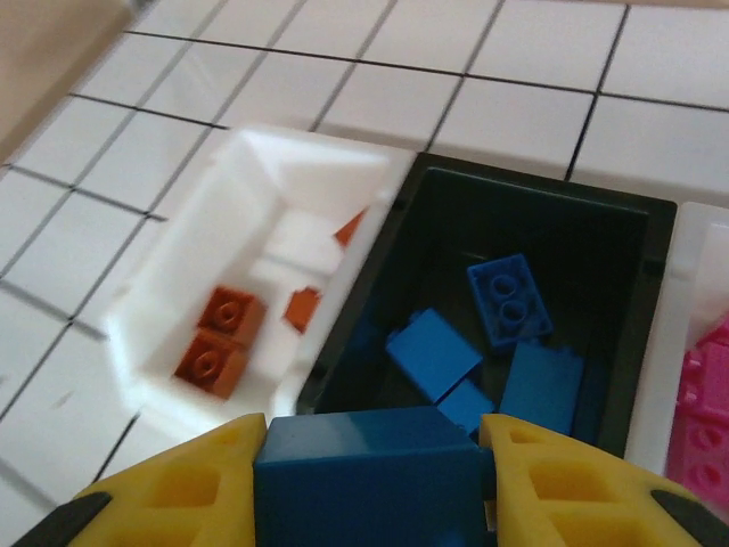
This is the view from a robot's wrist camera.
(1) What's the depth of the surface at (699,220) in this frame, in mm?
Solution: 183
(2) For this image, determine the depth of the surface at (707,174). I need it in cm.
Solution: 27.5
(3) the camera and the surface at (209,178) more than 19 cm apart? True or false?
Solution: true
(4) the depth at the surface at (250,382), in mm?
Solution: 280
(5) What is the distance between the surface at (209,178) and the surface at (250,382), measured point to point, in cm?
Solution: 12.6
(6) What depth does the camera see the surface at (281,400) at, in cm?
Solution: 19.0
